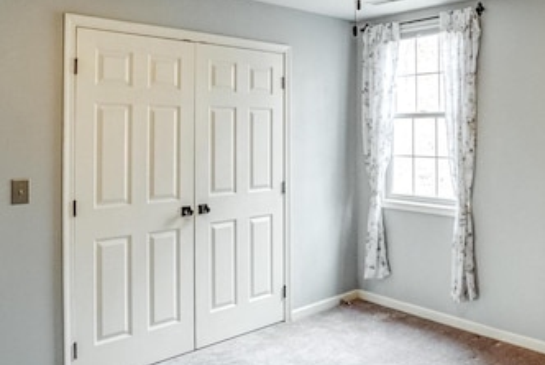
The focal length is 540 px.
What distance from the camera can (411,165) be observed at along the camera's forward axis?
4.38 meters

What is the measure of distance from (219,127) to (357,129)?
55.8 inches

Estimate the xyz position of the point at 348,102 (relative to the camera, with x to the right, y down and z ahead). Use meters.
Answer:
(0.68, -0.70, 4.66)

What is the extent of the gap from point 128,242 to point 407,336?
207cm

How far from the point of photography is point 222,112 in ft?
12.7

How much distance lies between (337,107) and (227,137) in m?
1.16

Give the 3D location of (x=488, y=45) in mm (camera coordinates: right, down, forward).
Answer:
(1555, -986, 3686)

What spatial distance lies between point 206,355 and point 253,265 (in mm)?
739

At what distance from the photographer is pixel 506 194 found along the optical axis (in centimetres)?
362

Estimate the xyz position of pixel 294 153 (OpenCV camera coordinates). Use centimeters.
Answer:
(19, -23, 433)

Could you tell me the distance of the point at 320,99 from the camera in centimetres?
447

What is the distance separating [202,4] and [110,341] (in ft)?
7.42

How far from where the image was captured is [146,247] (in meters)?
3.54

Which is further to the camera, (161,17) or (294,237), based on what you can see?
(294,237)

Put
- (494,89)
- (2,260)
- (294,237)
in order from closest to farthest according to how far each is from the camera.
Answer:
(2,260) → (494,89) → (294,237)

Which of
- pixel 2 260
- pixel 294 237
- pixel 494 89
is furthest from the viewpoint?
pixel 294 237

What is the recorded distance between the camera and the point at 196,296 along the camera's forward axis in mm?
3778

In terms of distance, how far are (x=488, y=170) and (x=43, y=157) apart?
9.44 ft

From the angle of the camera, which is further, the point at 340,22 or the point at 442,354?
the point at 340,22

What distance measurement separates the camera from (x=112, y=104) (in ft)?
11.1

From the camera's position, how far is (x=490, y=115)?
371 centimetres

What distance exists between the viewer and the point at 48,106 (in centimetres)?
317
